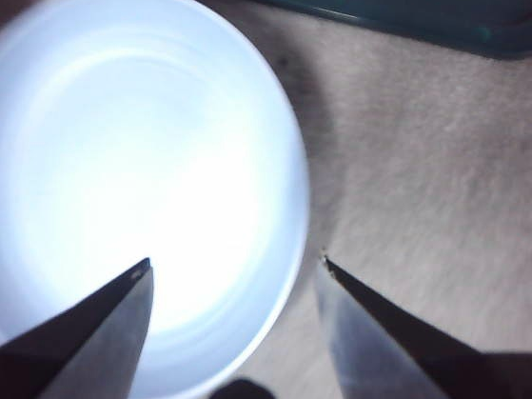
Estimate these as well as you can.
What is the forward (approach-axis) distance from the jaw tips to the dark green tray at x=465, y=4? 8.5 cm or so.
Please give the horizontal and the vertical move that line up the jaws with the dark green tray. About 9.2 cm to the right and 7.8 cm up.
